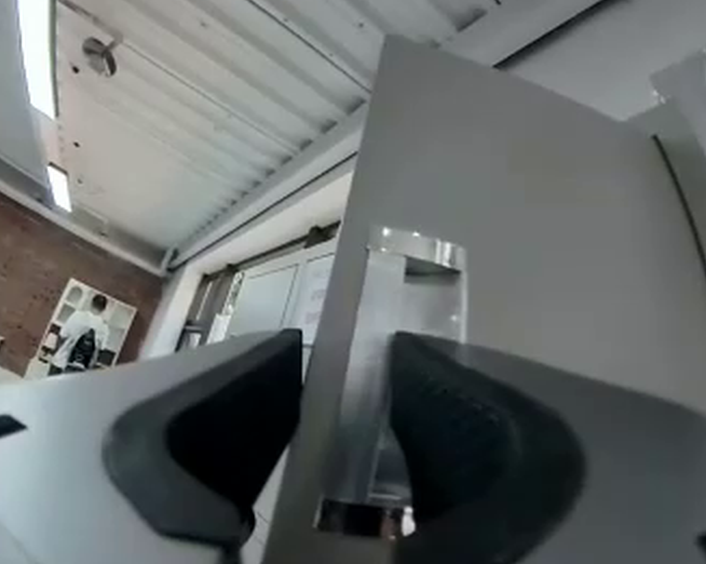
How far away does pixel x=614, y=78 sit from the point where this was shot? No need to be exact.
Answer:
Somewhere near 0.6 m.
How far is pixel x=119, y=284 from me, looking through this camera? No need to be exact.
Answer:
Estimated at 4.3 m.
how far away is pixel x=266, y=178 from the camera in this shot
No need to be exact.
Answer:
Pixel x=266, y=178 sits about 2.3 m away.
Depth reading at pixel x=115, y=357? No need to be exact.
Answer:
4.1 m from the camera.
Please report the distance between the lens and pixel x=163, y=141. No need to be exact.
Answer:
About 2.1 m.
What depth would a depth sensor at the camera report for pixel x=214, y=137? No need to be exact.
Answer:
The depth is 1.9 m.
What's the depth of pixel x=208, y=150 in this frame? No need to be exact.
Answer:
2.1 m, roughly.
